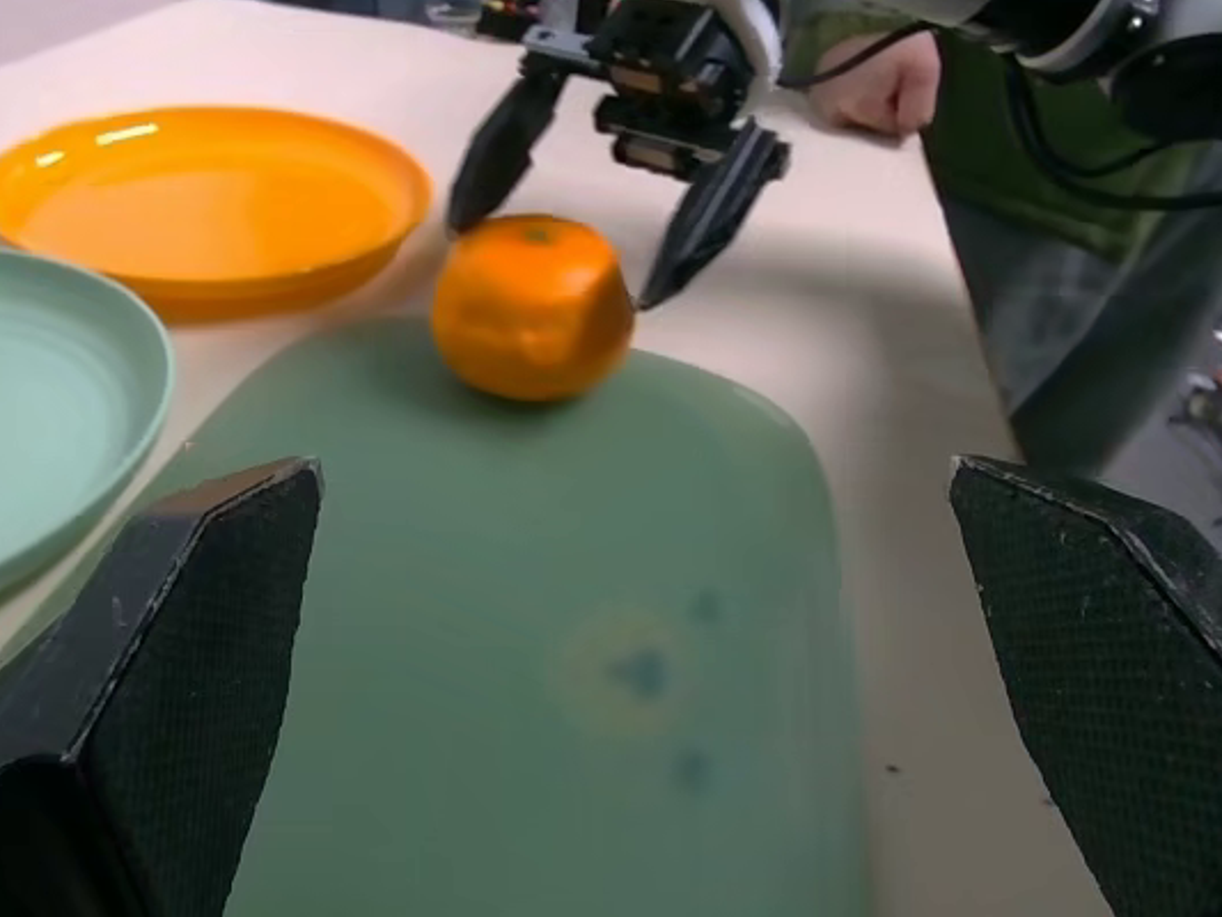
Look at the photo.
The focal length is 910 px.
<question>Depth of the orange fruit from the viewer?
Options: 14.9 cm | 28.8 cm | 7.8 cm | 4.0 cm</question>
<answer>28.8 cm</answer>
<question>For a two-finger grasp, how wide is the orange fruit?
Options: 3.2 cm | 0.7 cm | 1.5 cm | 6.8 cm</question>
<answer>6.8 cm</answer>
